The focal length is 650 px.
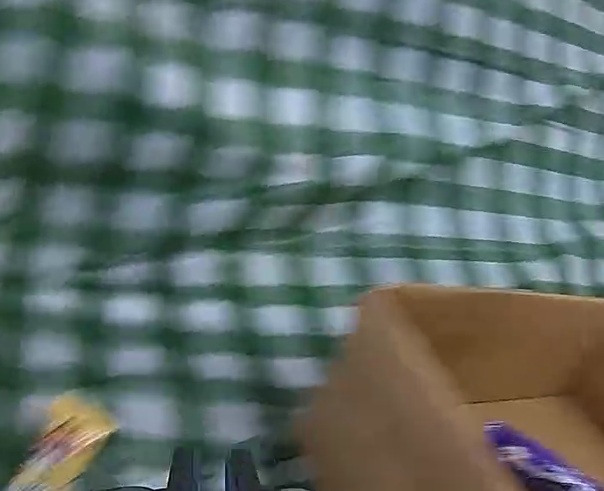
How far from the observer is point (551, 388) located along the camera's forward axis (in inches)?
19.97

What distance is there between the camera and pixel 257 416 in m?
0.426

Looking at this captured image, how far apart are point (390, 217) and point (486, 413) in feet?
0.751

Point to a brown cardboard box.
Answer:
(442, 352)

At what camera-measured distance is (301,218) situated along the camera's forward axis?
1.897 ft

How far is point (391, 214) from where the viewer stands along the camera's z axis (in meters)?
0.630

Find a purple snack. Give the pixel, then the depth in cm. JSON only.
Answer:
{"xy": [547, 474], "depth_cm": 38.5}

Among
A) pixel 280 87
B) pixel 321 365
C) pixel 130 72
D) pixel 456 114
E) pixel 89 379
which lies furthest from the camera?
pixel 456 114

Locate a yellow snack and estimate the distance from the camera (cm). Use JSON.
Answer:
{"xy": [58, 457], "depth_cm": 30.2}

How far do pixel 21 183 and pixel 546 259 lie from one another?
53.1 cm

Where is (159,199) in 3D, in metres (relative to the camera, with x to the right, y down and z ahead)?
(-0.114, -0.038, 0.512)

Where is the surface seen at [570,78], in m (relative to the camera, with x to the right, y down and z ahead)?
(0.318, -0.199, 0.702)

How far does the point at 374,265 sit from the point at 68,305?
0.933ft

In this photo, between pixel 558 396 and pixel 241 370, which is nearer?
pixel 241 370

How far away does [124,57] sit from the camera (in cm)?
44.4

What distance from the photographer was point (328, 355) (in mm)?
511

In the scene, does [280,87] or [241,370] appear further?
[280,87]

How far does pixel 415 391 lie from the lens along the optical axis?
1.028ft

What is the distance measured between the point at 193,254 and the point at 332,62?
21.2 cm

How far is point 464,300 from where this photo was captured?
15.88 inches
